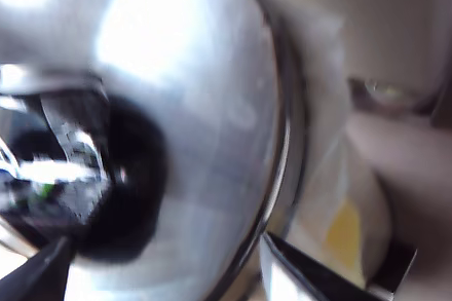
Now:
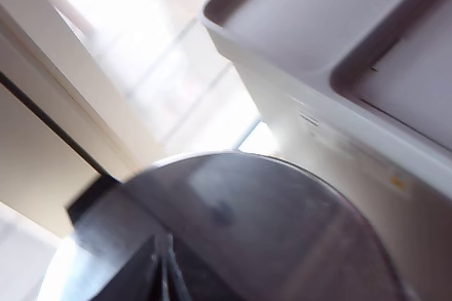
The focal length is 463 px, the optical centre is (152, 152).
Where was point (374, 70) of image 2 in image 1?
out of view
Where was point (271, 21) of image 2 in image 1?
out of view
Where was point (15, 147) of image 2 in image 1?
out of view
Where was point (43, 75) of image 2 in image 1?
out of view
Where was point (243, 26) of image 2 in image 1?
out of view
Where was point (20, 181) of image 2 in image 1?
out of view
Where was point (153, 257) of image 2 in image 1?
on the gripper
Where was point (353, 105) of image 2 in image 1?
out of view
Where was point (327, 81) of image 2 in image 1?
out of view
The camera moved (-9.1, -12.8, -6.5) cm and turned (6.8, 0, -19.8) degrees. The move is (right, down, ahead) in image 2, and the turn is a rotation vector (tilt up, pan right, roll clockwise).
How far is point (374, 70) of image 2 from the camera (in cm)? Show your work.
In image 1: out of view, so can't triangulate
Depth by eye ≈ 39.2 cm
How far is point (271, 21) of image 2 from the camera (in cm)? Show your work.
In image 1: out of view, so can't triangulate
Depth by eye ≈ 45.6 cm
